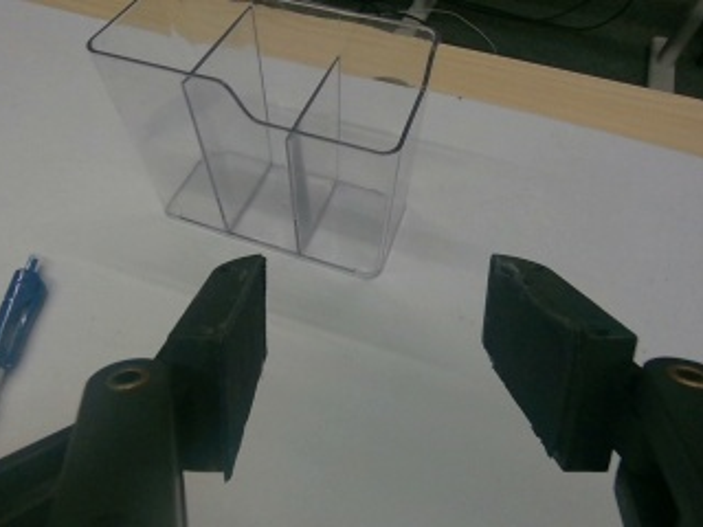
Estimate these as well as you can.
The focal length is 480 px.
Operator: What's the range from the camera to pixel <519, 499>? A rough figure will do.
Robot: Approx. 19 cm
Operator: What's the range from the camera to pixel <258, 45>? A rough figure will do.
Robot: Approx. 24 cm
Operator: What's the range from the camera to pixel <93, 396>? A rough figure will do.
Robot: Approx. 6 cm
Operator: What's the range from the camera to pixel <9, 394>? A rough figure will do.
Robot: Approx. 20 cm
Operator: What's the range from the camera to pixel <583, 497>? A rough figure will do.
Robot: Approx. 19 cm
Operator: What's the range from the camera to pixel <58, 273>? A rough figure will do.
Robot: Approx. 24 cm
